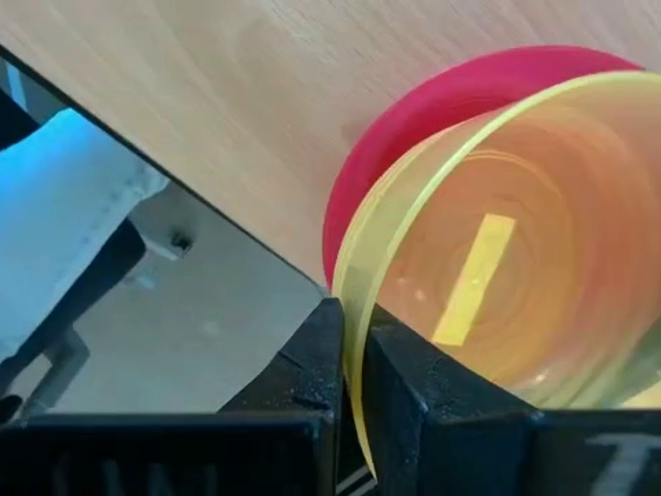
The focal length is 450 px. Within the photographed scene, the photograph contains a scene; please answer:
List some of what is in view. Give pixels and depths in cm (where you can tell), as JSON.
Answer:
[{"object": "smaller-looking magenta bowl", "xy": [427, 124]}, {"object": "translucent yellow bowl", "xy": [536, 248], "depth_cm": 14.9}]

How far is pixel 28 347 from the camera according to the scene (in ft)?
2.35

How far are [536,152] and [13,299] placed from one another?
0.66 metres

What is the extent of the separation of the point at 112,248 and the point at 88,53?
1.916 ft

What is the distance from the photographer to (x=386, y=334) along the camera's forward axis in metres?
0.08

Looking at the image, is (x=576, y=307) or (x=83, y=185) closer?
(x=576, y=307)

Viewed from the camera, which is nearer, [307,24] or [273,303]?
[307,24]

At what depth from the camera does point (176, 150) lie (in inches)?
6.95

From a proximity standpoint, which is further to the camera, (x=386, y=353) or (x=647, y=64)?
(x=647, y=64)

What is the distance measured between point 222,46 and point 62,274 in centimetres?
56.1

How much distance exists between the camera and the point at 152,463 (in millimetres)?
35

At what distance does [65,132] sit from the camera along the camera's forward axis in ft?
1.80

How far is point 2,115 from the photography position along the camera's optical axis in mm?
611

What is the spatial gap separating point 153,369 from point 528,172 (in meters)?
1.31

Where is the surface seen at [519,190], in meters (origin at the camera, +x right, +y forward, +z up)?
(0.059, 0.143, 0.018)

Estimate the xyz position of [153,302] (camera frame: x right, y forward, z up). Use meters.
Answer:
(-0.464, 1.161, -0.143)

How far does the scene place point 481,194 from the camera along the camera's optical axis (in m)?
0.14

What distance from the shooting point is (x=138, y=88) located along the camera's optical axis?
0.17 meters
